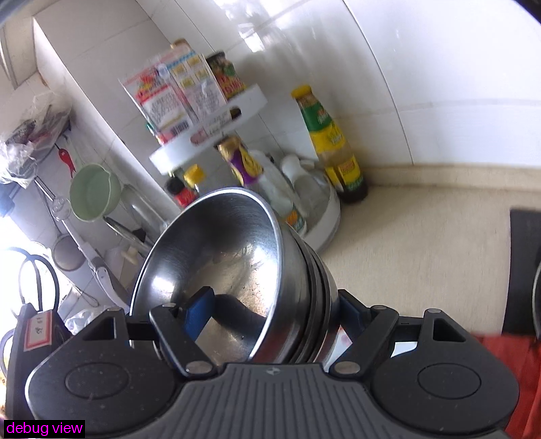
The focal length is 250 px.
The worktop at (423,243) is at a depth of 0.366m.
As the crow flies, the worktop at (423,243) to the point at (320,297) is 0.347m.
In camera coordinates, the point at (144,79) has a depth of 0.269m.
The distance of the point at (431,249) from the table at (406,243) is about 0.049m.
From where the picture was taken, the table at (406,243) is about 0.387m away.
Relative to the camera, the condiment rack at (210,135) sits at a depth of 0.347m.
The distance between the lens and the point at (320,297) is 0.106m.
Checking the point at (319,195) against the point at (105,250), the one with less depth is the point at (319,195).
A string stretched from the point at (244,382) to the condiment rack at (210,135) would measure 0.357m.
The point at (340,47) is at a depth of 0.340m.
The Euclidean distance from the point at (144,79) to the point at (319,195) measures 0.387m.
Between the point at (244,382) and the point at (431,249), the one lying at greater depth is the point at (431,249).
